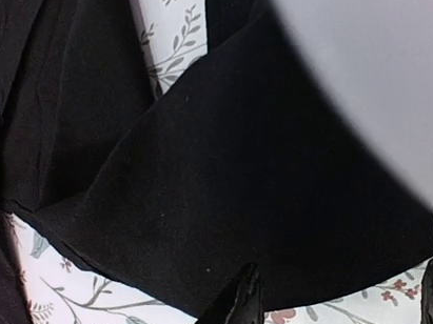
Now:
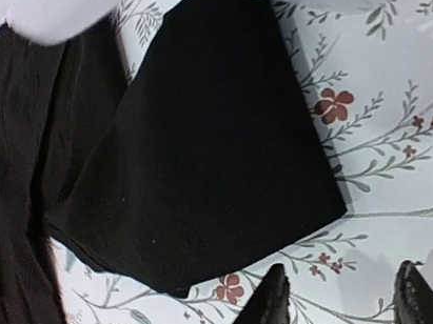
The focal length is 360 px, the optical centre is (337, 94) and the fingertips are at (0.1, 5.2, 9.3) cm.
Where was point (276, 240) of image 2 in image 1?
[361, 281]
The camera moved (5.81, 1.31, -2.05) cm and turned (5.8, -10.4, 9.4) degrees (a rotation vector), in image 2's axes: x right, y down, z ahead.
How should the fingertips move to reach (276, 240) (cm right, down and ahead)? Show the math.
In image 1: (361, 281)
Lens distortion: noticeable, but triangulation still works here
With the camera's turn undone = (361, 281) rotated by (-5.8, 10.4, -9.4) degrees = (469, 326)
Disparity in x = 469 − 276 = 193 px
Pixels from centre = 469 − 337 = 132 px
Depth = (focal length × move right − pixels from centre × move ahead) / disparity = (360 × 5.81 − 132 × (-2.05)) / 193 = (2091.6 − (-270.6)) / 193 = 2362.2 / 193 = 12.2 cm
Right of the camera ≈ -2.2 cm
Down from the camera ≈ 5.3 cm
Offset = (right, down, depth) − fingertips = (-2.2, 5.3, 12.2) − (0.1, 5.2, 9.3) = (-2.3, 0.1, 2.9) cm
Between the fingers? no
